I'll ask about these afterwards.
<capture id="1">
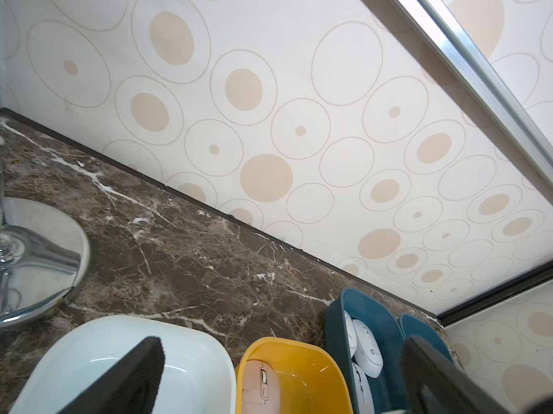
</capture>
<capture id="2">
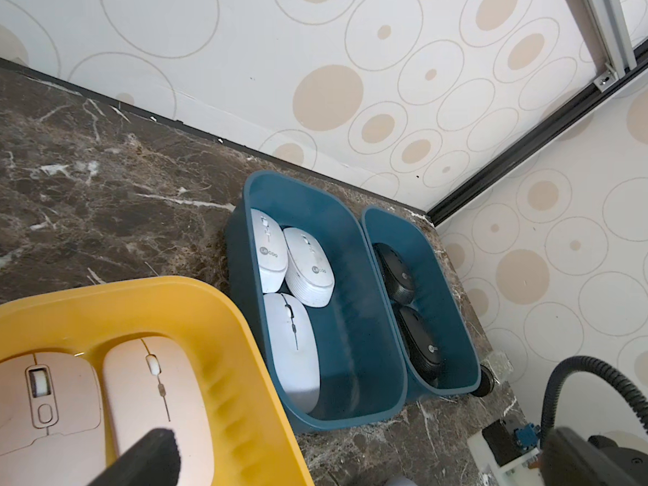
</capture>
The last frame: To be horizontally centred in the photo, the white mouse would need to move right.
